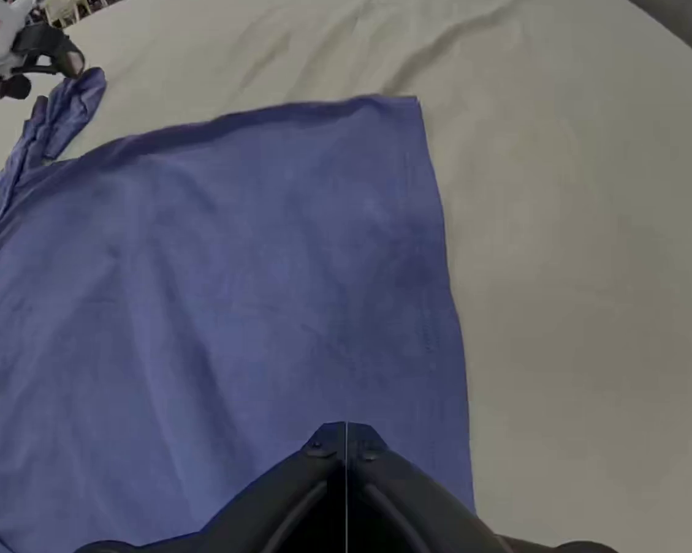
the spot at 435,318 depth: 0.158 meters
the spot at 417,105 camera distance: 0.231 meters
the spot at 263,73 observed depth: 0.280 meters
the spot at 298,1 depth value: 0.388 meters
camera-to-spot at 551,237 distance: 0.173 meters
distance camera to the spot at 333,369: 0.153 meters
